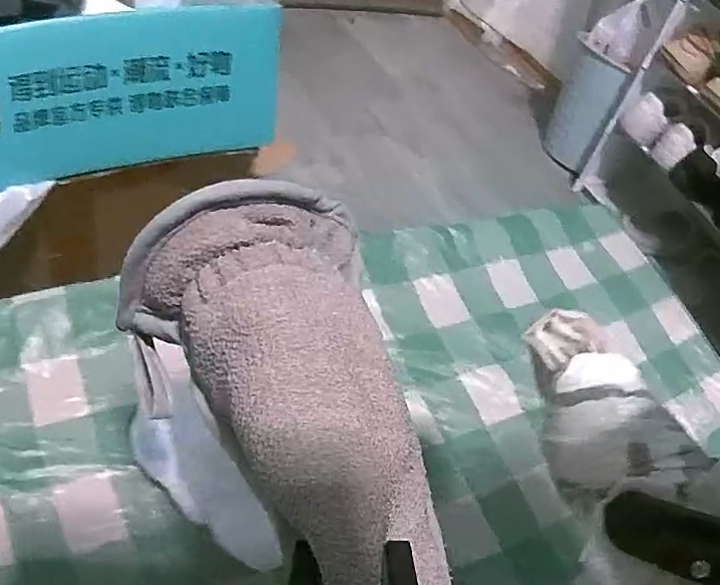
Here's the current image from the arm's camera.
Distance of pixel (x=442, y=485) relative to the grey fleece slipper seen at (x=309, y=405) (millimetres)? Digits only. 219
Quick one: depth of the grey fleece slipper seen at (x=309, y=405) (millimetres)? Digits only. 124
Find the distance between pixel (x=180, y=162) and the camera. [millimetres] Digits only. 536
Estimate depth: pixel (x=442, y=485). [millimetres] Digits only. 320
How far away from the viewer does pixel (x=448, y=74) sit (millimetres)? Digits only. 1516
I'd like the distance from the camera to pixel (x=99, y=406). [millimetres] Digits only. 288
